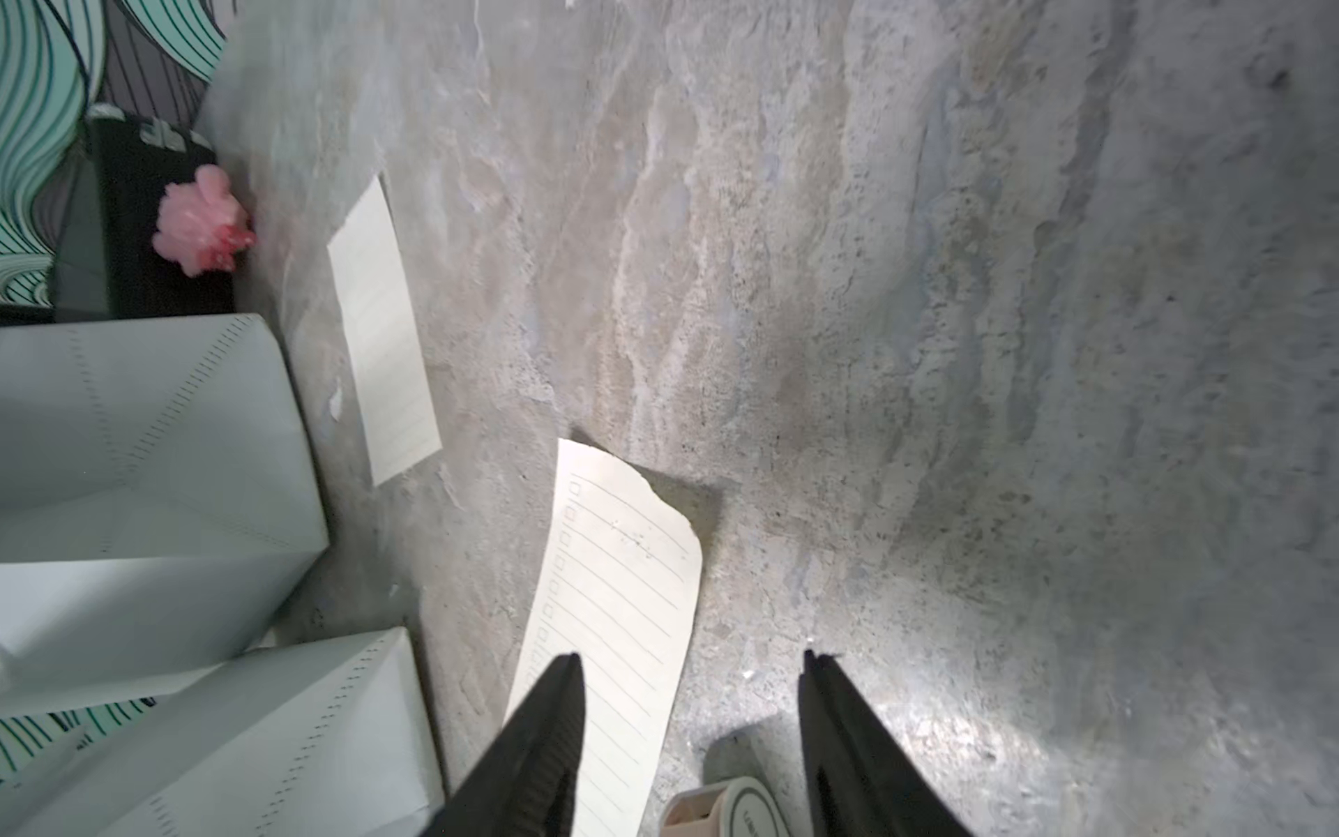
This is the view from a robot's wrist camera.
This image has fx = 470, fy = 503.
I'm curious how wide the pink soft toy is. Report lengths in m. A gripper closing on the pink soft toy needs an opening of about 0.066 meters.
Estimate depth: the pink soft toy. Report lengths in m. The picture puts the pink soft toy at a depth of 0.318 meters.
